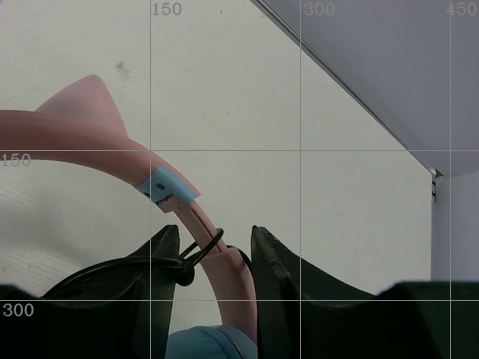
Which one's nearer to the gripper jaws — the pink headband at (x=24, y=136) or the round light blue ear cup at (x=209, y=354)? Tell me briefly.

The round light blue ear cup is nearest.

